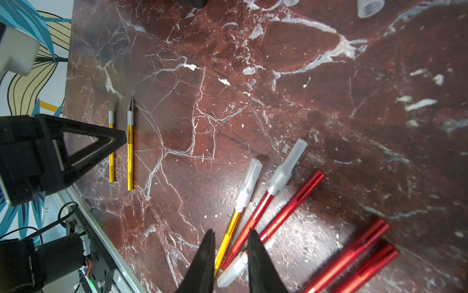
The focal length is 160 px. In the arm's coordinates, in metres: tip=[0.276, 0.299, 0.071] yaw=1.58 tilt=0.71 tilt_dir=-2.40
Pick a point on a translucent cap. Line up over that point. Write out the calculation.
Translucent cap: at (246, 190)
Spot straight below the gripper: (262, 209)
Error right in the picture: about -0.014 m
Error up in the picture: about 0.014 m
Picture right, in the arm's axes = (cos(yaw), sin(yaw)) = (cos(1.58), sin(1.58)) = (-0.009, 1.000)
Picture up, in the arm's axes = (-sin(yaw), cos(yaw)) = (-1.000, -0.009)
Move = error right * picture right + error up * picture up = -0.014 * (-0.009, 1.000) + 0.014 * (-1.000, -0.009) = (-0.014, -0.014) m
Goal = tip + move = (0.276, 0.299) + (-0.014, -0.014) = (0.262, 0.285) m
Length of the move = sqrt((-0.014)^2 + (-0.014)^2) = 0.01980 m
Lined up before the move (within 0.02 m)? 0.01980 < 0.02, so yes
